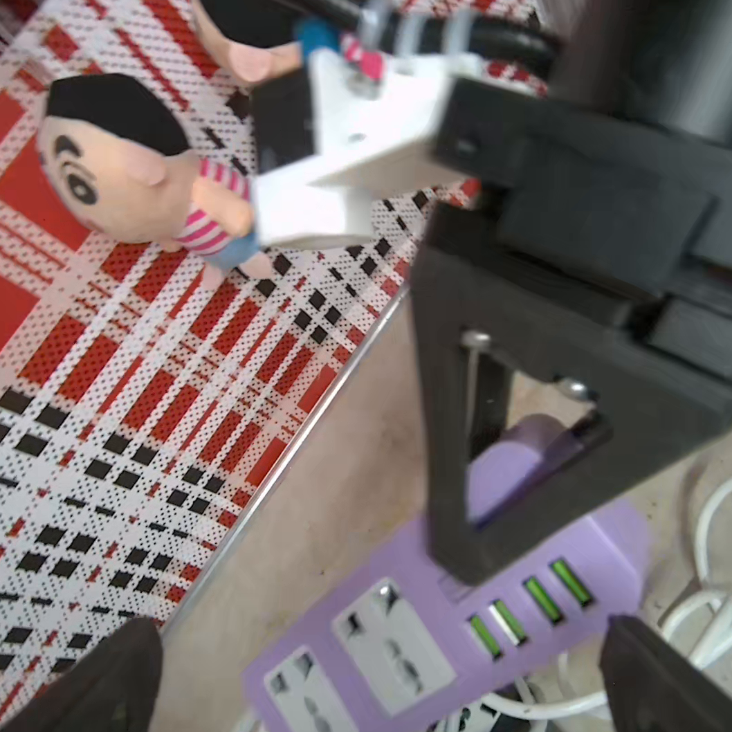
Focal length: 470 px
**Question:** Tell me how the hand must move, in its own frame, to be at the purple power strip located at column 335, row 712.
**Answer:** Left: 0.6in; down: 3.2in; forward: 1.3in

